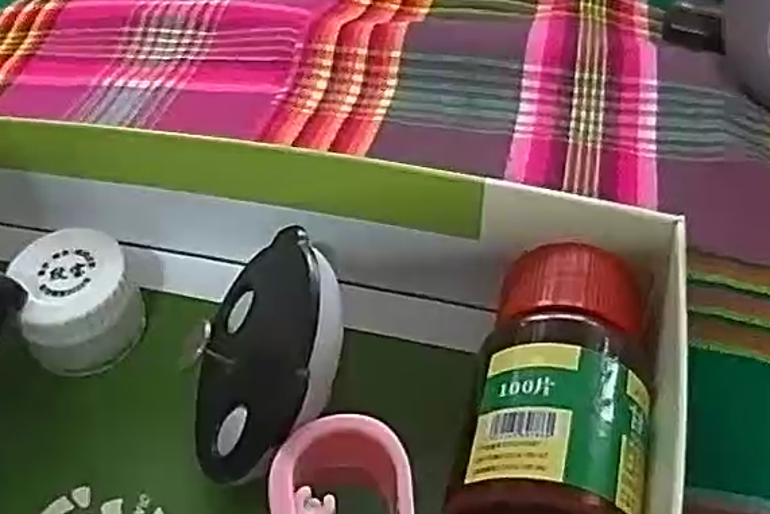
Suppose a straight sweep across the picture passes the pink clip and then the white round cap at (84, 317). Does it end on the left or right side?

Left

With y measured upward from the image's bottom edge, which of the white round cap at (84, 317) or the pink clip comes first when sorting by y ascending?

The pink clip

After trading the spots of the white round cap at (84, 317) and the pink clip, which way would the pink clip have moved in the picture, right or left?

Left

